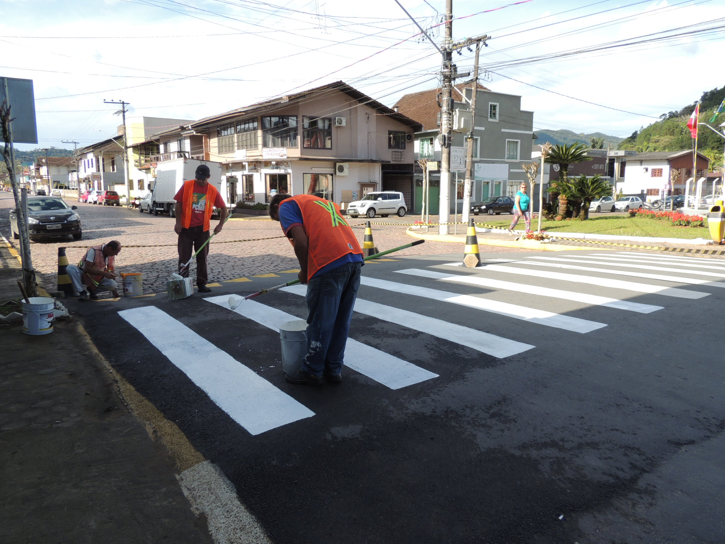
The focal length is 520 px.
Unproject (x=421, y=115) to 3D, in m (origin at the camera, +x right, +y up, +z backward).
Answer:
(5.35, 14.29, -47.60)

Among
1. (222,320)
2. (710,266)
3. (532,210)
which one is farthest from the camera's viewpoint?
(532,210)

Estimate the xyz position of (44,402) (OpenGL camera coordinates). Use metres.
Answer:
(-2.57, -1.05, -4.19)

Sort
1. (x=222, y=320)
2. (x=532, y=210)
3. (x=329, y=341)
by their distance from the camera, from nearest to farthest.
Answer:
(x=329, y=341) → (x=222, y=320) → (x=532, y=210)

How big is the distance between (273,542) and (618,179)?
7298 cm

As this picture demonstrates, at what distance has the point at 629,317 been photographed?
21.2 ft

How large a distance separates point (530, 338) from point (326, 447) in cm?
304

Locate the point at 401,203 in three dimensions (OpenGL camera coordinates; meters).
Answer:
(2.74, 4.81, -36.42)

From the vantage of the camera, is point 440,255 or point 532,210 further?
point 532,210

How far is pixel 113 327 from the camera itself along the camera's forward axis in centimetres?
640

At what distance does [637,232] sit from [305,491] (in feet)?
65.2

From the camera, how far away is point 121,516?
9.18 ft

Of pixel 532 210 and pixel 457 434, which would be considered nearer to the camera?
pixel 457 434

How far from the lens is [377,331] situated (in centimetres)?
600

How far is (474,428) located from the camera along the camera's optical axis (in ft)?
12.2

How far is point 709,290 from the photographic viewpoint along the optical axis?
811cm

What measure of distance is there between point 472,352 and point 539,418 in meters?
1.43

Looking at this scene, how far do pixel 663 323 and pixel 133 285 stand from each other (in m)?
7.49

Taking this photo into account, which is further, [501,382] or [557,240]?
[557,240]

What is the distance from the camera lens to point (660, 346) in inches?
213

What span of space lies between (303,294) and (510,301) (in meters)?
3.05

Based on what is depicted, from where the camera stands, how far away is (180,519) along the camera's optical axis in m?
2.79

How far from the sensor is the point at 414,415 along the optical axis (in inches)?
154
